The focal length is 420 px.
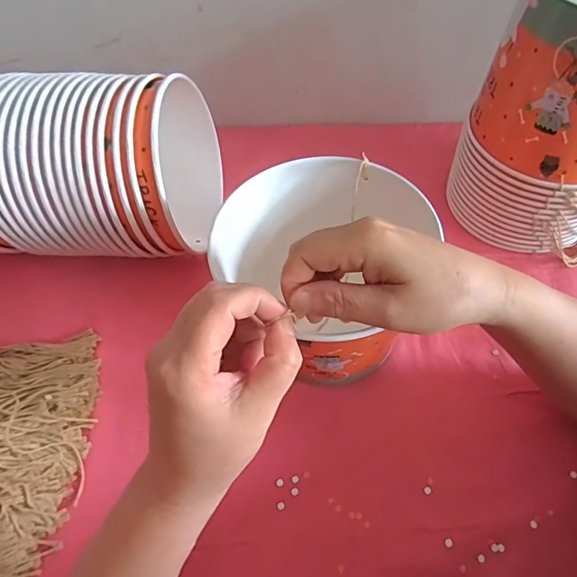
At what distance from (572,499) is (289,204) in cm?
32.5

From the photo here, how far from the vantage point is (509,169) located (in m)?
0.37

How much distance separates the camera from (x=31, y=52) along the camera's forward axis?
528 millimetres

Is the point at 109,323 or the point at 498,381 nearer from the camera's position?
the point at 498,381

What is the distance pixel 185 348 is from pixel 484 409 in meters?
0.28

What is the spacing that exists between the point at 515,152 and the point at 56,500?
0.47 m

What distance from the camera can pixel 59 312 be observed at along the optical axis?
1.501 feet

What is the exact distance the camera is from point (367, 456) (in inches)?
13.52

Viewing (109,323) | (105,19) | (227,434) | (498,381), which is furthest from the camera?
(105,19)

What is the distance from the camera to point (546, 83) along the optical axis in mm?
301

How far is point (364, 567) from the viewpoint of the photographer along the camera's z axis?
1.017 ft

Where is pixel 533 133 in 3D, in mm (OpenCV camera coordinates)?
(209, -131, 329)

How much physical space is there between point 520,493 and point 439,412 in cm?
8.5

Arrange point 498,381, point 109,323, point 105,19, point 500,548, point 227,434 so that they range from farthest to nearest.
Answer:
1. point 105,19
2. point 109,323
3. point 498,381
4. point 500,548
5. point 227,434

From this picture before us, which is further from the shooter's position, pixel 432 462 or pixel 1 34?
pixel 1 34

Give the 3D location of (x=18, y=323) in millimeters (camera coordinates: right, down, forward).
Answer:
(-255, 34, 460)

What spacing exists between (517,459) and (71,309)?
1.431 feet

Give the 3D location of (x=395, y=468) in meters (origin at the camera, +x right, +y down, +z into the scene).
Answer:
(0.089, 0.146, 0.336)

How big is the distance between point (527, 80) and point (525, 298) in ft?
0.67

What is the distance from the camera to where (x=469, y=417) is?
352mm

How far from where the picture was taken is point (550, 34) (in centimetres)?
28.3

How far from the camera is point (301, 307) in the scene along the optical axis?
23.0 cm

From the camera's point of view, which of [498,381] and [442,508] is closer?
[442,508]
